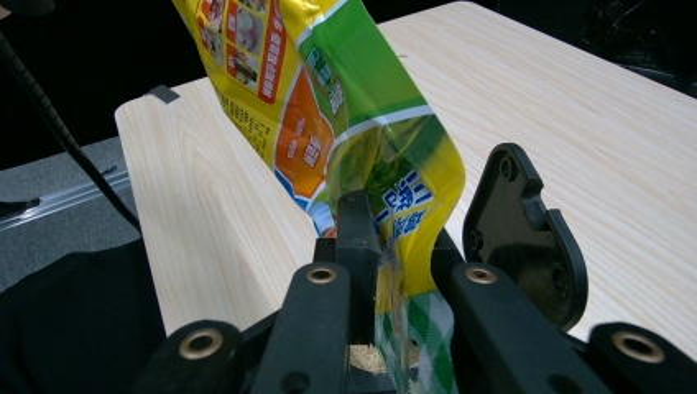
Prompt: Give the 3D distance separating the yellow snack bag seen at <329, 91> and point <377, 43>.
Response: 1.8 cm

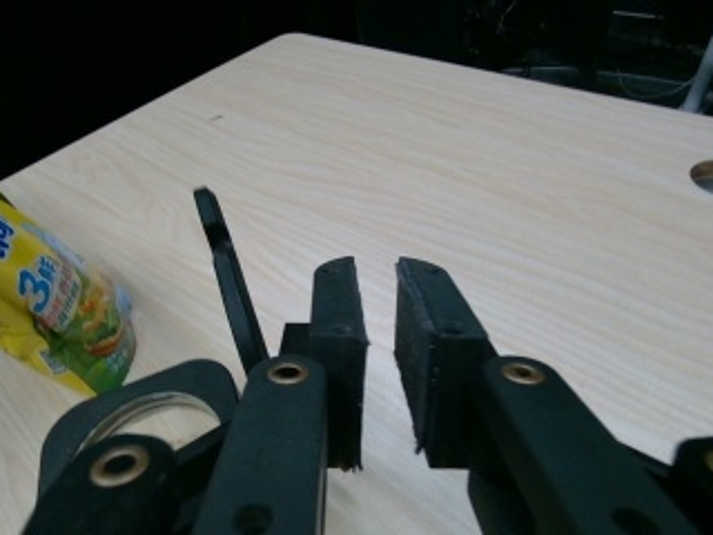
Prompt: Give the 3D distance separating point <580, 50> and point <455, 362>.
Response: 177.1 cm

